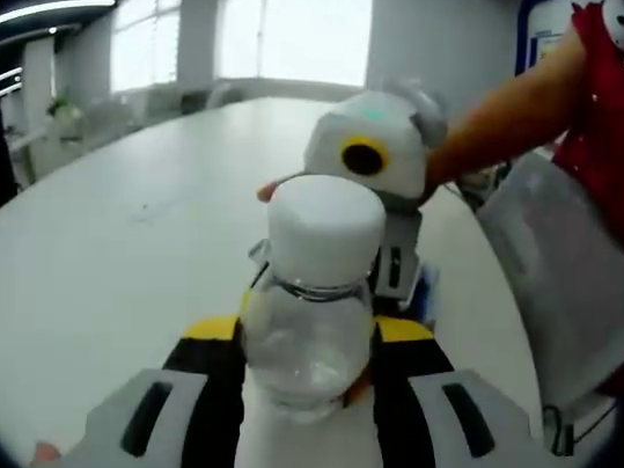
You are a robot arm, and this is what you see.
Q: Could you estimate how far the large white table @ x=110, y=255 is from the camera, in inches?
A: roughly 10.0 inches
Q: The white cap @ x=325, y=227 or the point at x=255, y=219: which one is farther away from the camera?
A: the point at x=255, y=219
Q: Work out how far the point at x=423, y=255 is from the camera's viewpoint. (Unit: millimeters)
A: roughly 331 millimeters
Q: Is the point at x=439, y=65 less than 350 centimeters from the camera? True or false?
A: true
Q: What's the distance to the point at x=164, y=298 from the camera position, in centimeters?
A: roughly 22.6 centimeters
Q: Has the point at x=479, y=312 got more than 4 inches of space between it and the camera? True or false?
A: true
